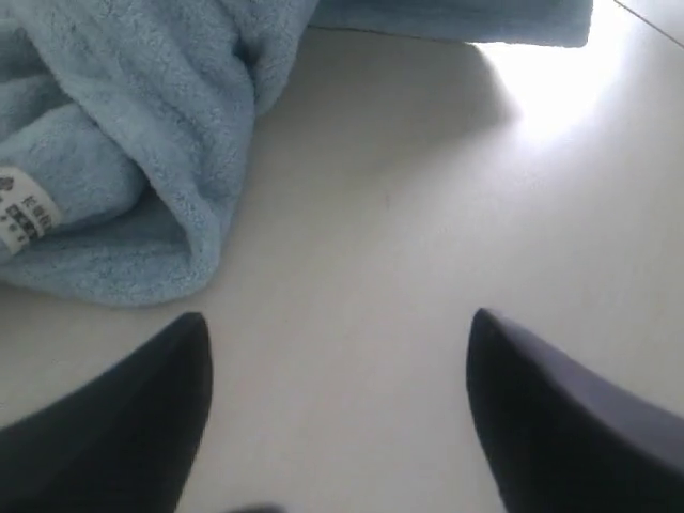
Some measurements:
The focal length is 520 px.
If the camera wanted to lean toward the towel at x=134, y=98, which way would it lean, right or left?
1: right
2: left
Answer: 2
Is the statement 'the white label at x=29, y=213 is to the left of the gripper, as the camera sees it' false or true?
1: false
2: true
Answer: 2
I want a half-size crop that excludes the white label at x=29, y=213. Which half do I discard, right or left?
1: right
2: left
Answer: 2
